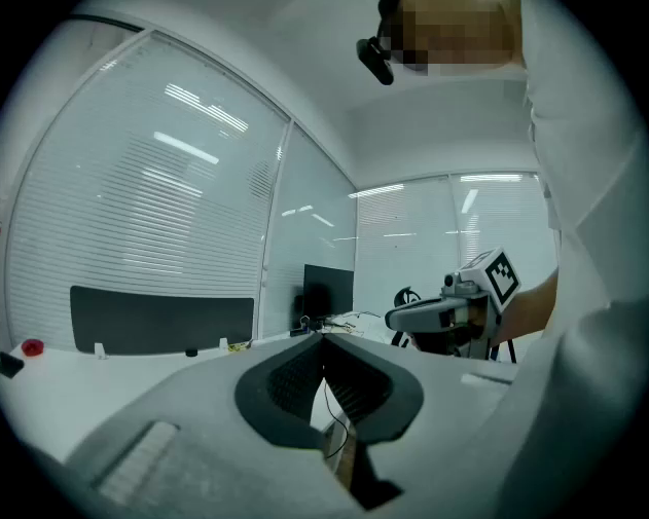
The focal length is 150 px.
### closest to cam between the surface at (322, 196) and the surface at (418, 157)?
The surface at (322, 196)

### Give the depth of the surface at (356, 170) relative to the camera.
6.8 ft

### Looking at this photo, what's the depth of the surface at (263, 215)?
2.9 ft

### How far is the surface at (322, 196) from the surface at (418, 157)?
4.7 ft

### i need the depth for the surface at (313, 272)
3.3 ft

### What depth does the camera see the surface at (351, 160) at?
6.4 ft

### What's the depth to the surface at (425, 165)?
5.1 ft

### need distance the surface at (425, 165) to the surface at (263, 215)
6.5 ft

